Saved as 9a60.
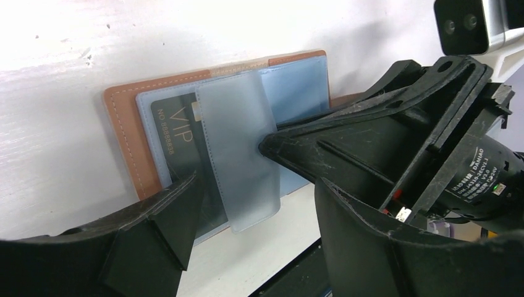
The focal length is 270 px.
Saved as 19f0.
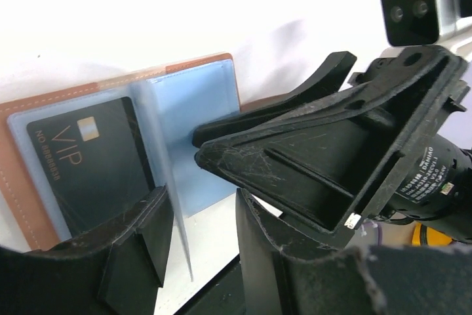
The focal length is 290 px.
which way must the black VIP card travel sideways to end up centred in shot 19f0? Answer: right
